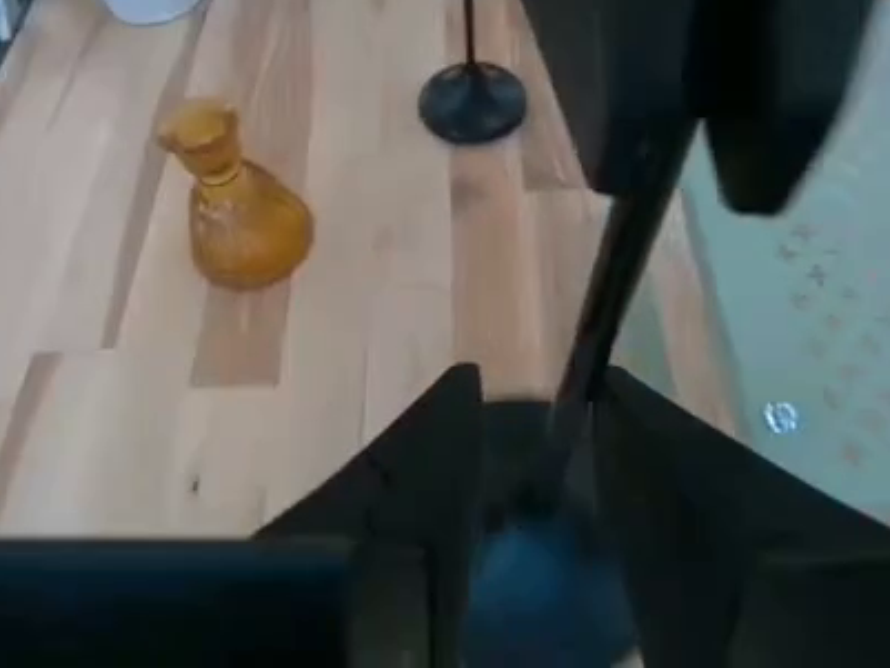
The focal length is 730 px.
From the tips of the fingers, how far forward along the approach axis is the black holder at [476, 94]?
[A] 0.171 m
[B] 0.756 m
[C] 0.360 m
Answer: C
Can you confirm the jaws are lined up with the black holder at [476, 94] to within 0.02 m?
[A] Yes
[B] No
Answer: A
